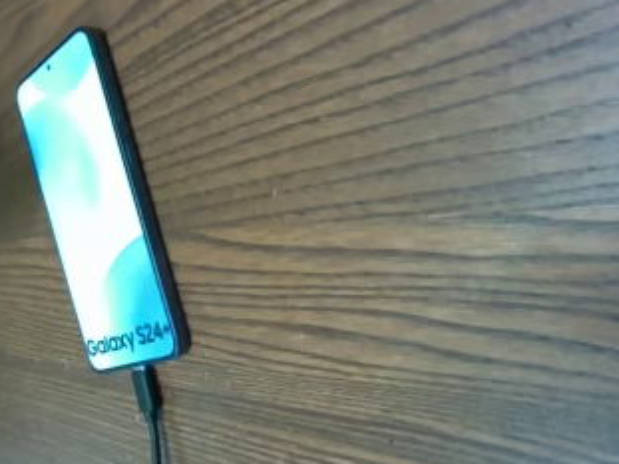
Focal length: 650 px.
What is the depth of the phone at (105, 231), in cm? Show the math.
True size ≈ 15.7 cm
Endpoints: (54, 50), (143, 364)
Size in the image = √((143 - 54)² + (364 - 50)²) = 326 px
Depth = focal length × true size / size in the image = 650 × 15.7 / 326 = 31.3 cm
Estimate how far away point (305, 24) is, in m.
0.226
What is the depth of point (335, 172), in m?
0.229
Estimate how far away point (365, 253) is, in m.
0.226
